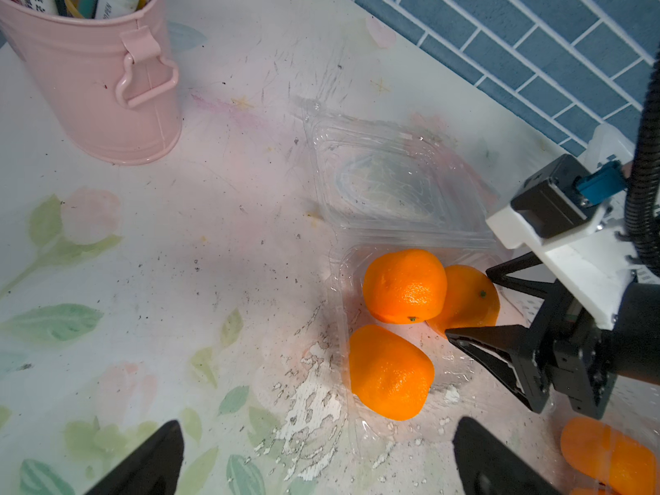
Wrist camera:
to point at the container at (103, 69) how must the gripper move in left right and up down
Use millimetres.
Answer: Left 128 millimetres and up 110 millimetres
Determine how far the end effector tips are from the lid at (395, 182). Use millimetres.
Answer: About 305 millimetres
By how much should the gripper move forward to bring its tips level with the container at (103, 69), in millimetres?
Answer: About 134 millimetres
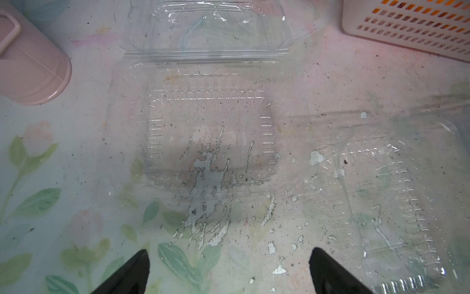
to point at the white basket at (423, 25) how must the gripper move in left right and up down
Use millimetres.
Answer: Right 264 millimetres and up 136 millimetres
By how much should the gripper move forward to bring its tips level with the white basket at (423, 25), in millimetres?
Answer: About 215 millimetres
